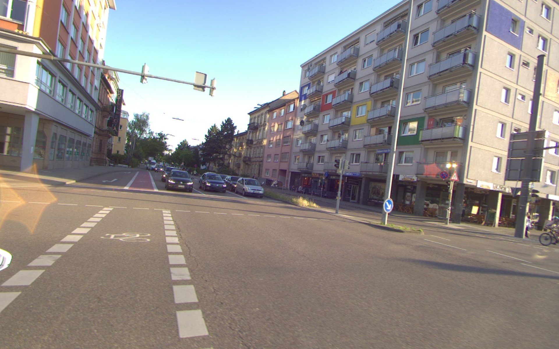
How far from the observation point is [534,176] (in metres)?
18.8

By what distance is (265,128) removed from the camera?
62.2 m

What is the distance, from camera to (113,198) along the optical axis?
12382mm

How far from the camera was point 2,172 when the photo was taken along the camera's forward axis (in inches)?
716

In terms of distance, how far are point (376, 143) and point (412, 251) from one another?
23.5 meters

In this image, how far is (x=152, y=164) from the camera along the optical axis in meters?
69.2

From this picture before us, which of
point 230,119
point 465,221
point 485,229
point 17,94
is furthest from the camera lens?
point 230,119

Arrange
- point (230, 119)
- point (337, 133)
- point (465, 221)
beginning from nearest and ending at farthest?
point (465, 221), point (337, 133), point (230, 119)

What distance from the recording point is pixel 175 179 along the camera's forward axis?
20196mm

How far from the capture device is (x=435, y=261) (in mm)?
7161

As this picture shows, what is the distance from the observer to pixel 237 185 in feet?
83.4

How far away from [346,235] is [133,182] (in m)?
21.9

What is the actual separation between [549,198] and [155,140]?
76965 mm

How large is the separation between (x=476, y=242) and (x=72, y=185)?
2194 cm

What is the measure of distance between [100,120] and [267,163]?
30.0m

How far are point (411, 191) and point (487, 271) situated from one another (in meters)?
24.9

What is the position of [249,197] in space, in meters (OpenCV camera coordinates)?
(-2.49, 1.15, 23.14)

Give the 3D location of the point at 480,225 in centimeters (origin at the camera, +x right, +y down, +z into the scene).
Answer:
(1726, 357, 2486)

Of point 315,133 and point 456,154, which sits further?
point 315,133

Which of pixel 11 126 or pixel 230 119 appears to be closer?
pixel 11 126

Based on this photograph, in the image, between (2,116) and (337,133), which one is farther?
(337,133)

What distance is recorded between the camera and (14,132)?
2296 centimetres

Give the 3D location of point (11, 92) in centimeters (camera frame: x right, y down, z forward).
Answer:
(-1626, -522, 1733)
